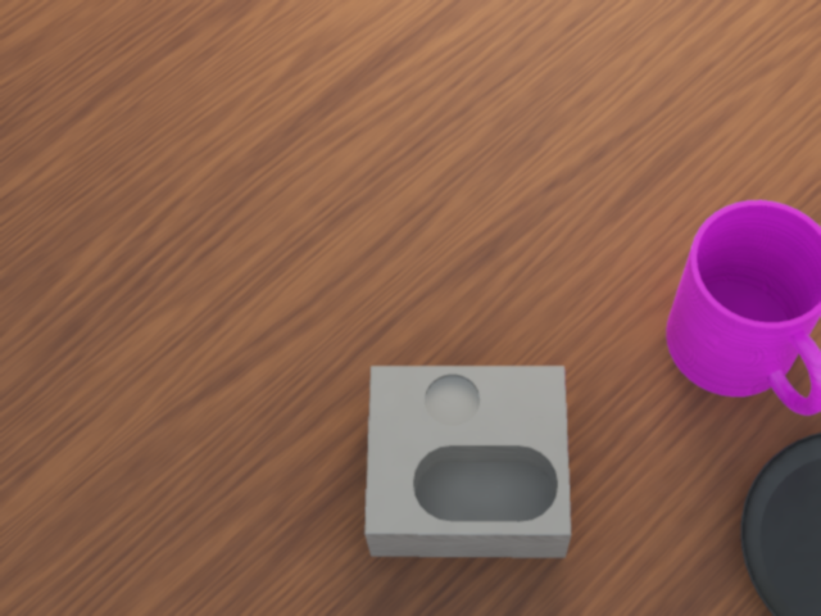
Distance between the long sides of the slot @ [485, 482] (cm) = 4.4
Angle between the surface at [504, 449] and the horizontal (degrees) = 88
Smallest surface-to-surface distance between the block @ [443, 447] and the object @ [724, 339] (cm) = 7.5
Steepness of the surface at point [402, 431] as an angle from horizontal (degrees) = 0
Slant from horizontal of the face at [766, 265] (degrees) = 90
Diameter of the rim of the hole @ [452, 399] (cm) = 3.2
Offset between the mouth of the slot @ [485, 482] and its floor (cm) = 2.8
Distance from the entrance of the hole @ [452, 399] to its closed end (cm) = 0.4
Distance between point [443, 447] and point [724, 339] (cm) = 16.9
